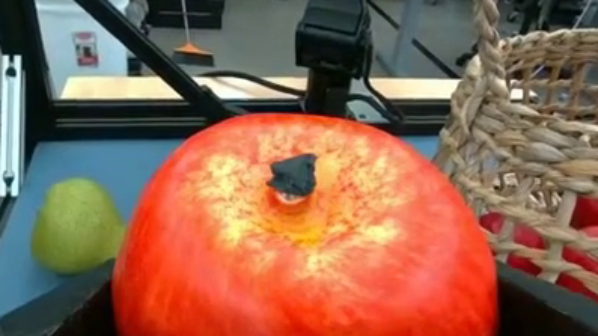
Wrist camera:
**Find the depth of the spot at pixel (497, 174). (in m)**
About 0.276 metres.

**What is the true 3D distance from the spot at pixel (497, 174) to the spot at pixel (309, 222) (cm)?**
About 22.5 centimetres apart.

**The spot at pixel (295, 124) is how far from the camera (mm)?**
The depth is 96 millimetres.

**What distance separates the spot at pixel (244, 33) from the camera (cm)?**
Estimated at 333.5 centimetres.

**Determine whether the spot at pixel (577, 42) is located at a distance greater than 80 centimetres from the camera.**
no

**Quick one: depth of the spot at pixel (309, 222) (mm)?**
77 millimetres from the camera.

